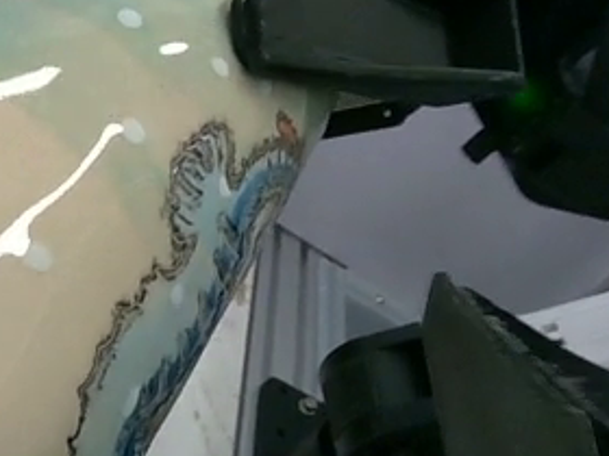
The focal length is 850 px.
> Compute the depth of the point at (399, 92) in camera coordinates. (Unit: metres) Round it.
0.18 m
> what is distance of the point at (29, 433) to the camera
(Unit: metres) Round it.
0.10 m
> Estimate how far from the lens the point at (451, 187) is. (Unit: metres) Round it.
0.77 m
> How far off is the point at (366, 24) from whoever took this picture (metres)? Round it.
0.17 m
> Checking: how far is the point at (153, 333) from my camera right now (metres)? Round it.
0.12 m
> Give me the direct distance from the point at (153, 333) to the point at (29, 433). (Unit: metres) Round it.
0.03 m
